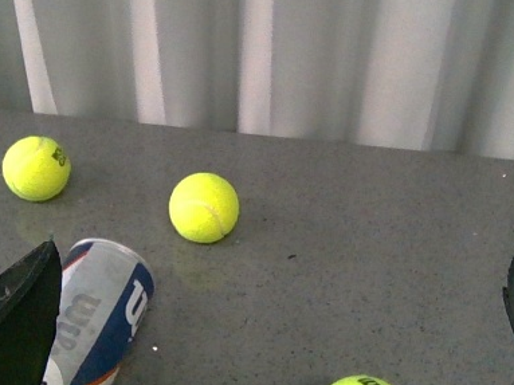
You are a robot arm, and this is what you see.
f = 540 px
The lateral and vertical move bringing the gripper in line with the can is 10 centimeters to the left and 21 centimeters down.
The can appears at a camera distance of 39 centimeters.
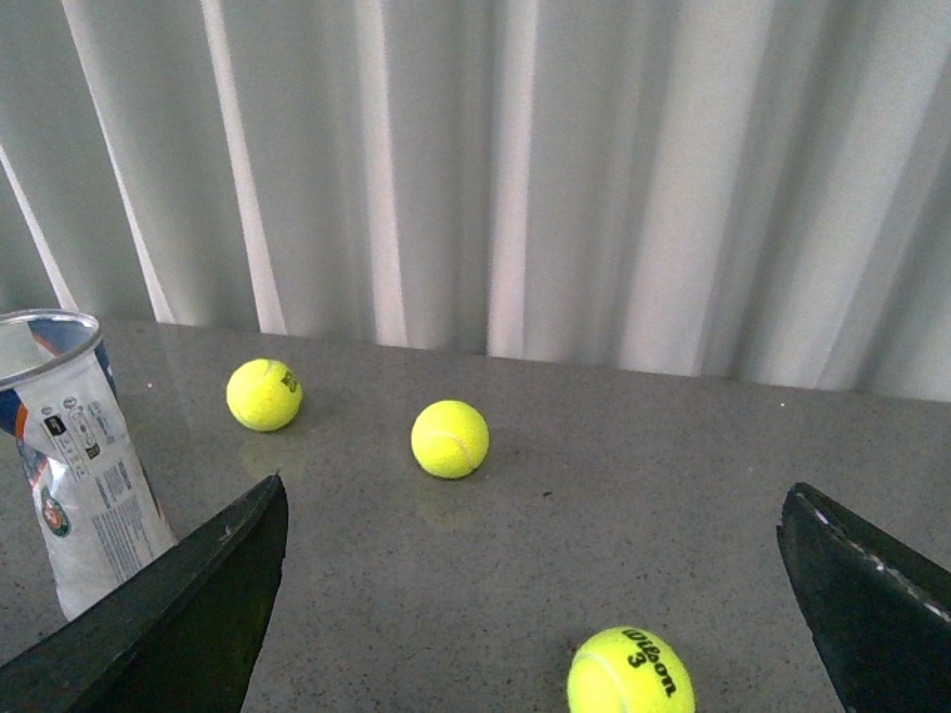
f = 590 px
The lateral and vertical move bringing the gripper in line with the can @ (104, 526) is 22 centimeters to the left and 17 centimeters down.
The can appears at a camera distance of 33 centimeters.
